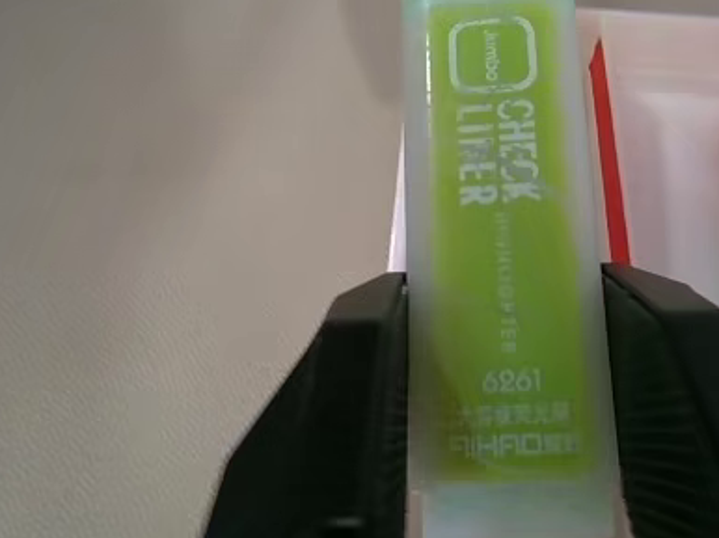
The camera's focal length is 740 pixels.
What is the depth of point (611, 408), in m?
0.09
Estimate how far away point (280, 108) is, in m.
0.16
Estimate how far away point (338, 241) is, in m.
0.14
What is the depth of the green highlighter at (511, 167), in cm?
10.0
